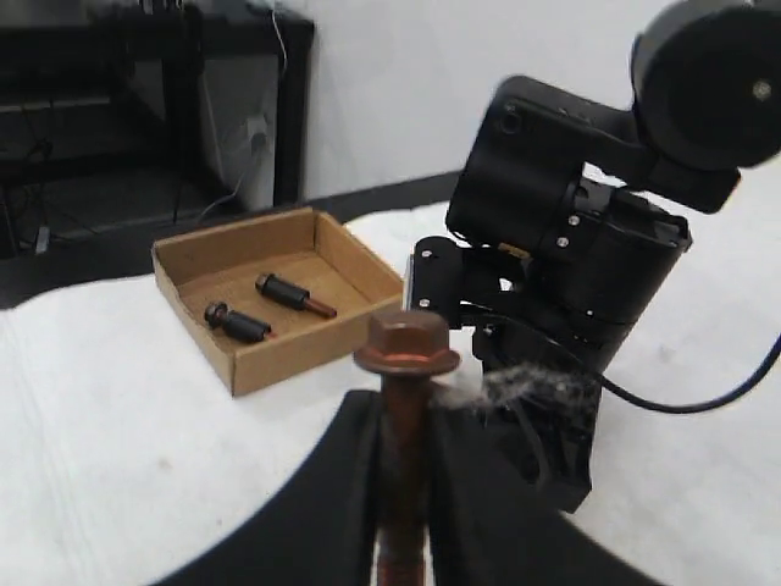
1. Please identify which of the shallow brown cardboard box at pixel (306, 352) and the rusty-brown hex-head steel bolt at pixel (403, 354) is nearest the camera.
rusty-brown hex-head steel bolt
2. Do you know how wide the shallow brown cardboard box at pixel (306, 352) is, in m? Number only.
0.169
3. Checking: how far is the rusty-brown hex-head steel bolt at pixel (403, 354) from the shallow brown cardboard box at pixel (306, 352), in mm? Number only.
340
